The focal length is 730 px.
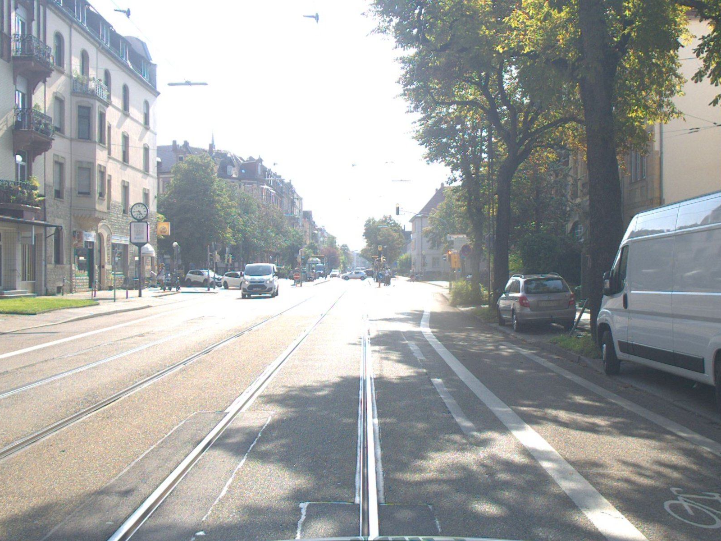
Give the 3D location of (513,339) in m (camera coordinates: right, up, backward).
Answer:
(3.73, -1.60, -17.68)

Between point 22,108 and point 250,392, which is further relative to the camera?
point 22,108

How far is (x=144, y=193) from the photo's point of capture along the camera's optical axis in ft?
186

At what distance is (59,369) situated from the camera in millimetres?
11605

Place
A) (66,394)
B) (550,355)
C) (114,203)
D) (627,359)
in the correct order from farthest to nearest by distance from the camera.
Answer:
(114,203), (550,355), (627,359), (66,394)

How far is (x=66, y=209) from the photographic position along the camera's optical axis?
4184cm

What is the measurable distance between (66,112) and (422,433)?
40.2 m

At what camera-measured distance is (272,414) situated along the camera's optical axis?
772cm

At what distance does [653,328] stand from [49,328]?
16.8 m

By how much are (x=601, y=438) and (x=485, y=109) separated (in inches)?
822

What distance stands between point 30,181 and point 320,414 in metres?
34.4

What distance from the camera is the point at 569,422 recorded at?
300 inches

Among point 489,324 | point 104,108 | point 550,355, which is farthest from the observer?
point 104,108

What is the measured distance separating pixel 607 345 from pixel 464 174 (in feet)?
75.8

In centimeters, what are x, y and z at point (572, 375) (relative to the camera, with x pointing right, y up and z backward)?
(332, -157, -1133)

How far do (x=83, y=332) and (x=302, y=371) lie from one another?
9.93 metres

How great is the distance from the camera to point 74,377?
10.7 metres

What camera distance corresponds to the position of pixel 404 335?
57.2 feet

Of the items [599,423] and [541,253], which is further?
[541,253]

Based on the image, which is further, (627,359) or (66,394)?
(627,359)

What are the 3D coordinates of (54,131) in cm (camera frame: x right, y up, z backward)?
(-1683, 729, -4018)

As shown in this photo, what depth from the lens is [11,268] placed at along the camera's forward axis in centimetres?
3586

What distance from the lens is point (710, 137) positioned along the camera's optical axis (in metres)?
37.3
